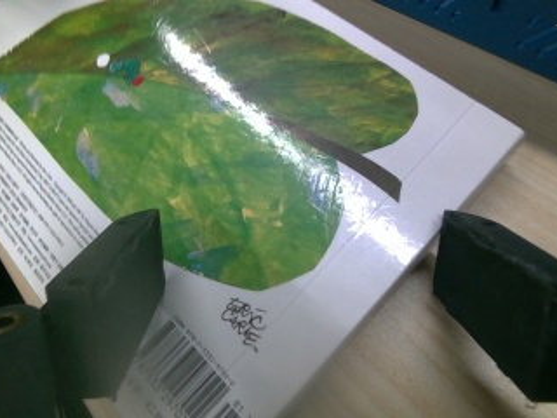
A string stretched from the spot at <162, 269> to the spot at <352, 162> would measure 0.06 meters.
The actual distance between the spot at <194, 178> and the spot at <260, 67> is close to 0.05 meters.
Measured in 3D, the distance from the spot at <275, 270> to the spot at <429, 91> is 0.06 meters.
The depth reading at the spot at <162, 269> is 0.10 meters.
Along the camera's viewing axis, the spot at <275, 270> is 0.09 meters out.
